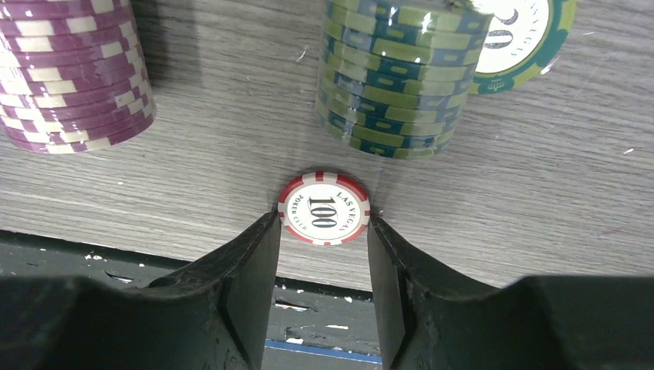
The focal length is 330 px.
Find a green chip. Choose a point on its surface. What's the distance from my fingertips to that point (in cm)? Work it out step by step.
Where the fingertips would meet: pixel (322, 223), depth ≈ 14.9 cm
Green chip: pixel (416, 36), depth ≈ 6.5 cm
Forward = object depth - fingertip depth = 6.5 - 14.9 = -8.4 cm
Right of the fingertips ≈ 2.0 cm
Down from the fingertips ≈ -4.6 cm
Distance = sqrt(forward^2 + right^2 + down^2) = sqrt((-8.4)^2 + 2.0^2 + (-4.6)^2) = 9.8 cm
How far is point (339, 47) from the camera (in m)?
0.074
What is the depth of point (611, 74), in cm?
10.5
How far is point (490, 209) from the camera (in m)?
0.141
